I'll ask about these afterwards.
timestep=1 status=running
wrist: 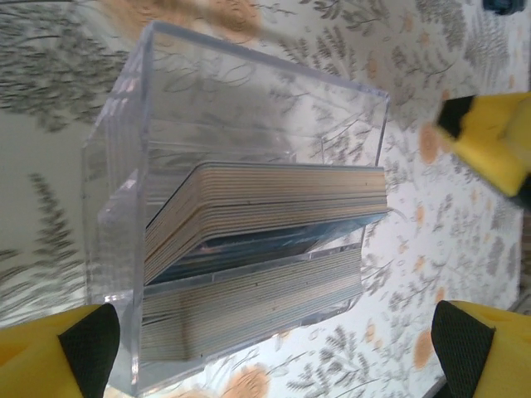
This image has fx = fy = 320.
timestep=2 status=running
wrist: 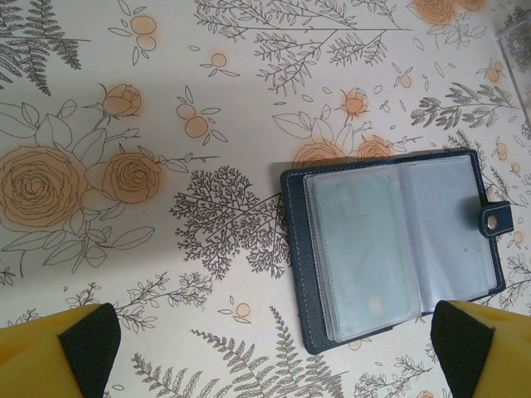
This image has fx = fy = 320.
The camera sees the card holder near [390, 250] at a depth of 0.195 m.
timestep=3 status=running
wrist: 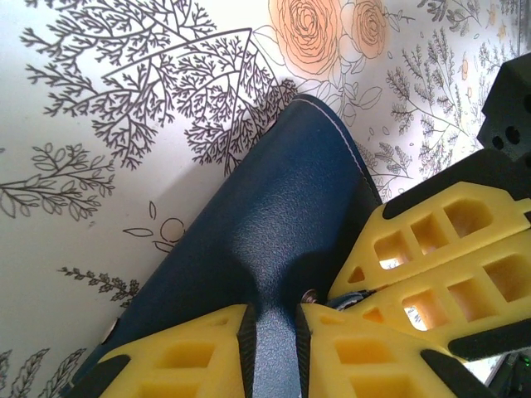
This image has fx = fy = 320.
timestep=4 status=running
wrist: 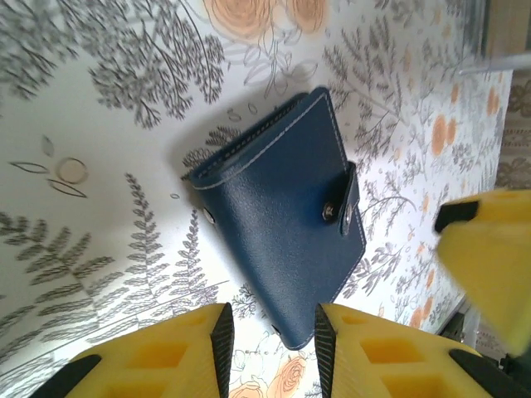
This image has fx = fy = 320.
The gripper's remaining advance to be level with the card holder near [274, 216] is 0.043 m.
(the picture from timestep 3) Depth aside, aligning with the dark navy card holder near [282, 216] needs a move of 0.003 m to the right and 0.022 m up.
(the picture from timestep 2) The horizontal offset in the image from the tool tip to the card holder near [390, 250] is 0.072 m to the right.
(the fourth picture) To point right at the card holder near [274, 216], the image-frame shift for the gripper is up.
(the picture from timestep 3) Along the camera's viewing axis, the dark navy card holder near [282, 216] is 0.103 m out.
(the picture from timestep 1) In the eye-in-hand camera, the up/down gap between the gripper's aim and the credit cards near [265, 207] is 0.030 m up.
